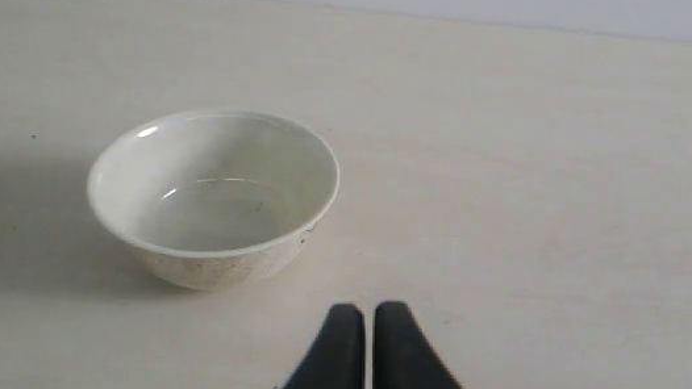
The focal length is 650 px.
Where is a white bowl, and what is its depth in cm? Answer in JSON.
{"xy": [215, 196], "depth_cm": 39.9}
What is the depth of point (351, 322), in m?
0.11
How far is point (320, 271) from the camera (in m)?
0.37
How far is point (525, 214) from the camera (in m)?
0.43
